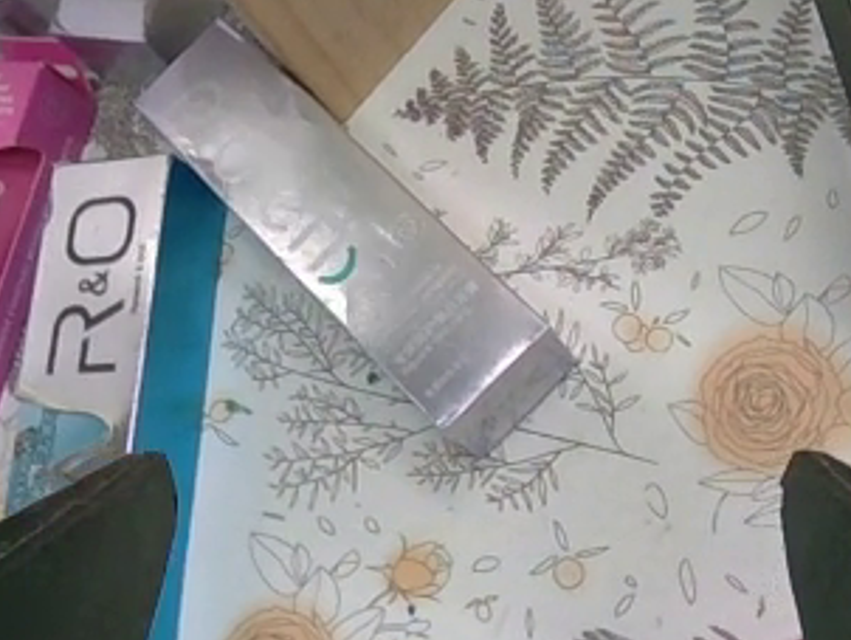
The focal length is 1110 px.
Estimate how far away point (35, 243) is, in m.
0.412
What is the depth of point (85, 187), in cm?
37.1
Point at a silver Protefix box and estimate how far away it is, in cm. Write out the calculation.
Location: (471, 353)
Opposite edges: (304, 285), (402, 188)
Size in the image = √((402 - 304)² + (285 - 188)²) = 138 px
Actual size ≈ 4.2 cm
Distance from the camera = focal length × actual size / size in the image = 1110 × 4.2 / 138 = 33.8 cm
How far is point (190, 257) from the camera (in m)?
0.375
